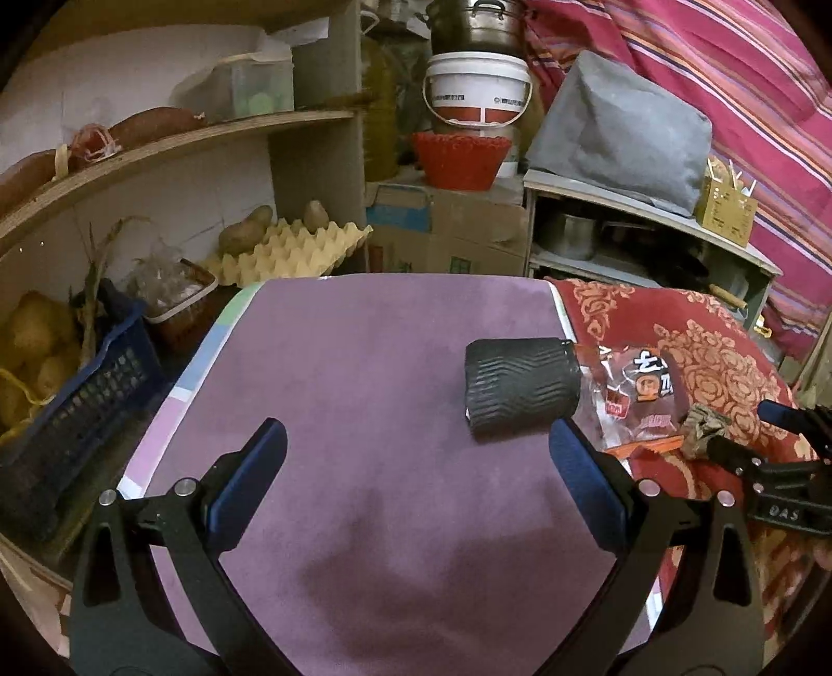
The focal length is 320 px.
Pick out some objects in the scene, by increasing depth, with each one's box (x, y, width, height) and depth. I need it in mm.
black textured cylinder: [465, 338, 116, 98]; 187 mm
clear plastic container: [172, 58, 122, 64]; 338 mm
brown potato: [218, 216, 49, 40]; 553 mm
grey cloth covered box: [527, 50, 185, 167]; 559 mm
yellow egg tray: [201, 219, 172, 69]; 591 mm
brown potato: [245, 205, 28, 22]; 640 mm
brown potato: [303, 200, 27, 33]; 641 mm
white plastic bucket: [423, 51, 109, 78]; 664 mm
cardboard box: [366, 176, 162, 100]; 667 mm
metal cooking pot: [539, 213, 62, 48]; 746 mm

